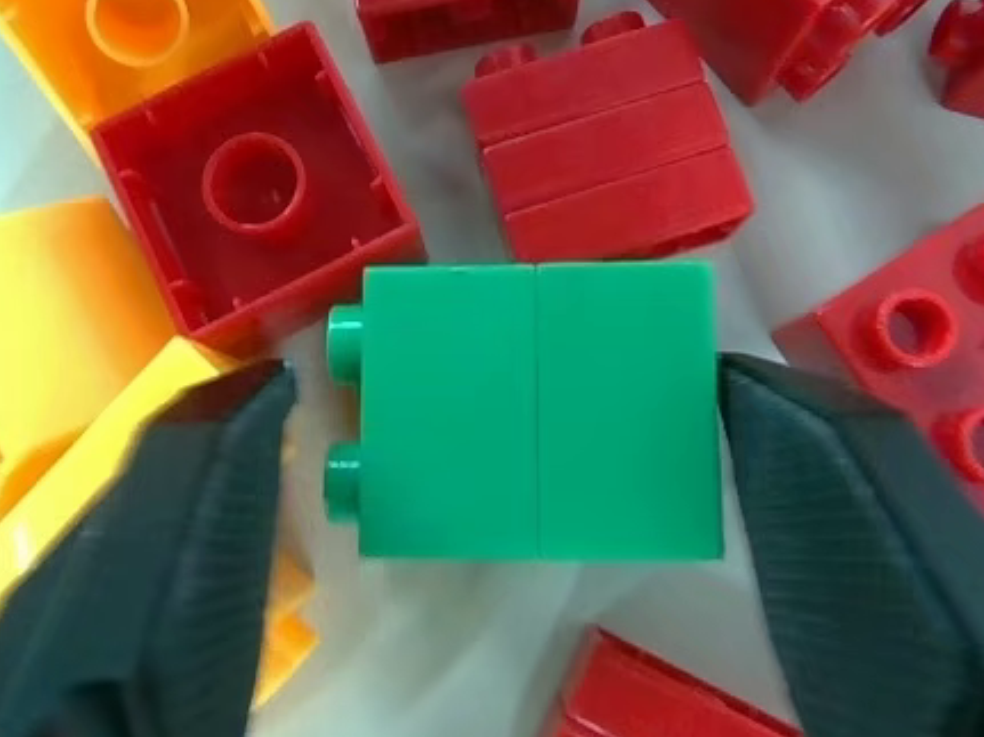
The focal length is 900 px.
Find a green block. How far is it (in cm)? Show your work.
Position in the image: (530, 414)
Endpoints: (359, 411), (718, 411)
Apparent size = 718 - 359 = 359 px
Physical size ~ 3.9 cm
Depth = focal length * physical size / apparent size = 900 * 3.9 / 359 = 9.8 cm
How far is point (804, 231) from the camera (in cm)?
12.6
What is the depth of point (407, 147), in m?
0.130
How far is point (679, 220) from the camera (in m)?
0.112
